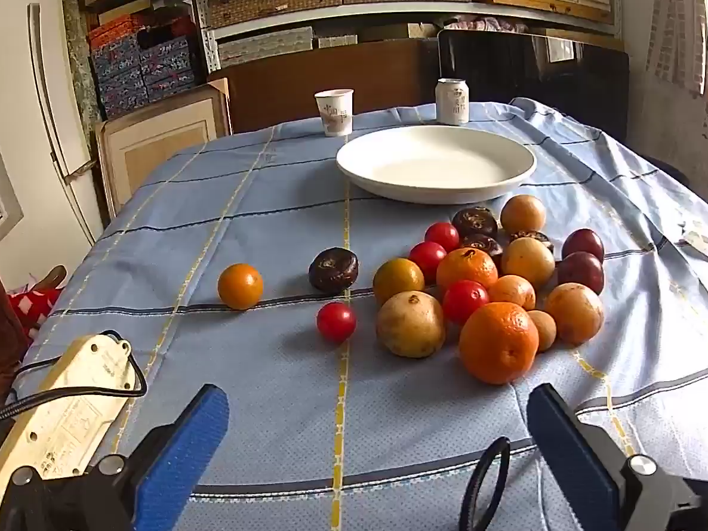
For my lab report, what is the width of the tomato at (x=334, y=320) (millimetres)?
Roughly 27 mm.
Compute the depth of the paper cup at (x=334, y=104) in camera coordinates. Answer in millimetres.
Roughly 610 mm.
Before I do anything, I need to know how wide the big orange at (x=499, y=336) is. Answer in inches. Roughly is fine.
Roughly 2 in.
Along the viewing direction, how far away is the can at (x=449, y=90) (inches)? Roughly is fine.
Roughly 24 in.
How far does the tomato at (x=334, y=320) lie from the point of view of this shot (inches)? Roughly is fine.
Roughly 10 in.
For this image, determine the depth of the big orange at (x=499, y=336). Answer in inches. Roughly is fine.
Roughly 7 in.
